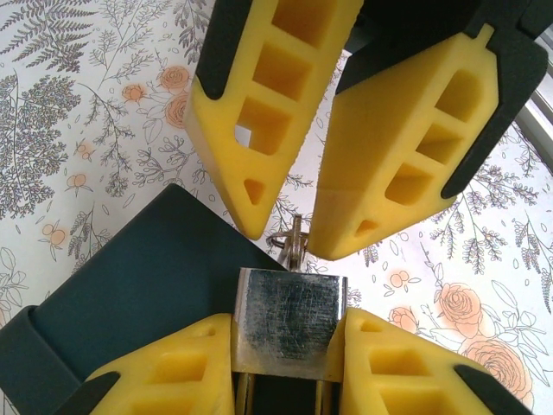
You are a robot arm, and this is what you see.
Operator: By how much should the gripper move forward to bring its tips level with the dark blue box near (130, 294)?
Robot: About 0.4 inches.
Operator: Alignment to the dark blue box near (130, 294), two components please: lateral and vertical.
Robot: Needs 1.9 inches to the left and 0.1 inches up to point at the dark blue box near (130, 294).
Operator: In gripper coordinates, how is the silver padlock near (290, 306) offset from the fingertips?
Robot: About 0.0 inches to the right, 0.5 inches up and 0.2 inches back.
